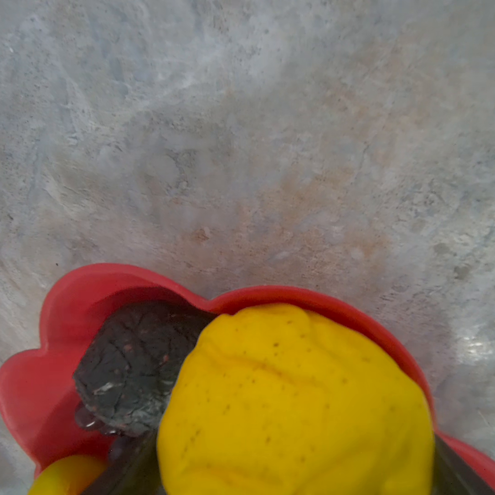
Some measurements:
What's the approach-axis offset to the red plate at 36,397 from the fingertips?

~2.2 inches

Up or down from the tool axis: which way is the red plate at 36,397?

down

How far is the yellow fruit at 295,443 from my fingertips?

~1.3 inches

